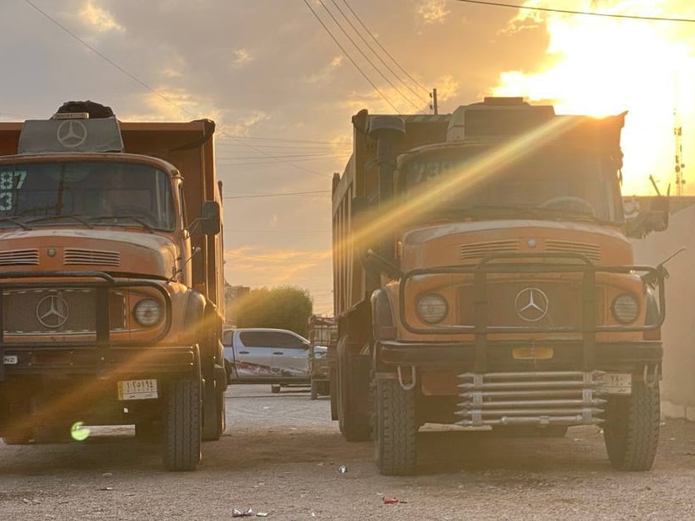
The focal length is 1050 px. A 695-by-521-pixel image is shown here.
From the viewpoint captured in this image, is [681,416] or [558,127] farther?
[681,416]

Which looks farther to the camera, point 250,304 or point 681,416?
point 250,304

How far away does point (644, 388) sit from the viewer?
322 inches

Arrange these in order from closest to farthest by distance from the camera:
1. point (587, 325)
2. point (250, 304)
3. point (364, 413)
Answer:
point (587, 325)
point (364, 413)
point (250, 304)

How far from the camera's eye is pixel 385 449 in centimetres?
810

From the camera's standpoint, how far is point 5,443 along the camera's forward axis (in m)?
12.1

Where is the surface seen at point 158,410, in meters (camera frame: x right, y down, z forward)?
(-1.62, 1.29, 9.01)

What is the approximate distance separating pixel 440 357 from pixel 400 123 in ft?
6.95

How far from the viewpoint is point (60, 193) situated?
29.9 ft

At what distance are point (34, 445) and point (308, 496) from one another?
228 inches

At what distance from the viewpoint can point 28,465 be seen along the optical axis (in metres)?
9.93

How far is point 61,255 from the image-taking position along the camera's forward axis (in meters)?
8.37

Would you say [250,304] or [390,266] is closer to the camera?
[390,266]

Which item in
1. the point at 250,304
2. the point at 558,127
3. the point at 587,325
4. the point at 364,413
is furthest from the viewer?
the point at 250,304

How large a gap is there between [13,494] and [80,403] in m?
1.16

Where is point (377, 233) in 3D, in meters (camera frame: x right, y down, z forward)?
(0.26, -0.24, 9.03)

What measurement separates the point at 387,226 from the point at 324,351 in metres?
14.1

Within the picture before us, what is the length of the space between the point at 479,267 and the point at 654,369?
1.66m

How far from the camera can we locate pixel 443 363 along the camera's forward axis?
7.67 meters

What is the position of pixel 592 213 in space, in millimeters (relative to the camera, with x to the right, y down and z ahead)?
(2013, -385, 8682)

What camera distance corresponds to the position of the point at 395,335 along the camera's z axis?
7.97m

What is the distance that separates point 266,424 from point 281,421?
2.86ft

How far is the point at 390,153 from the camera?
8.76 m
